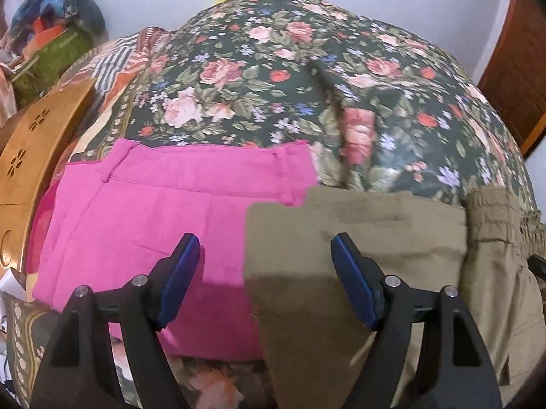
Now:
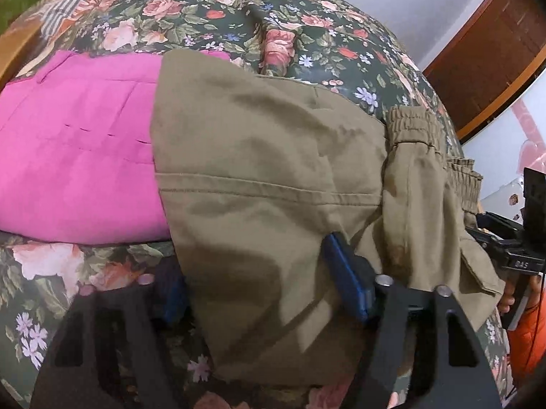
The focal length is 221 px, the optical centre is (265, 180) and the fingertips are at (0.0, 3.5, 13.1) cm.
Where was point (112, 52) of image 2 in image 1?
[178, 130]
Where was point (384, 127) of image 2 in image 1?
[464, 212]
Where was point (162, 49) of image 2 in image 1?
[232, 132]
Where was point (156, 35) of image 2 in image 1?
[221, 107]
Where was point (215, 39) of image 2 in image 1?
[287, 113]
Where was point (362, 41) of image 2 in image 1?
[436, 96]
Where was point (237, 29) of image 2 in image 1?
[307, 95]
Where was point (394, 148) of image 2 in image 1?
[474, 246]
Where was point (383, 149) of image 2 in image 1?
[463, 244]
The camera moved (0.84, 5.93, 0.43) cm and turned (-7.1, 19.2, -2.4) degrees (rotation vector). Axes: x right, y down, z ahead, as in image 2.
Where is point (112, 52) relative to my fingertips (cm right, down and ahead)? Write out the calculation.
Match in image 1: (178, 130)
Lens distortion: too large to triangulate
Depth ≈ 18.4 cm
Right of the camera ≈ -18.4 cm
Down from the camera ≈ -15.3 cm
From the fingertips = (right, down, depth) - fingertips = (-18.4, -15.3, 18.4) - (0.0, 3.5, 13.1) = (-18.4, -18.8, 5.3) cm
Between the fingers? no
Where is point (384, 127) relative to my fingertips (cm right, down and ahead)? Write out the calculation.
Match in image 1: (464, 212)
Lens distortion: too large to triangulate
Depth ≈ 16.7 cm
Right of the camera ≈ 10.3 cm
Down from the camera ≈ -4.5 cm
From the fingertips = (right, down, depth) - fingertips = (10.3, -4.5, 16.7) - (0.0, 3.5, 13.1) = (10.3, -8.0, 3.6) cm
Between the fingers? no
